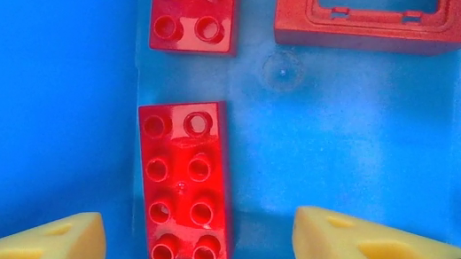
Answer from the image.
the red brick seen at <183, 187> offset left or right of the fingertips ... 0.5 cm to the left
approach-axis distance from the gripper tips to the red brick seen at <183, 187> ... 3.6 cm
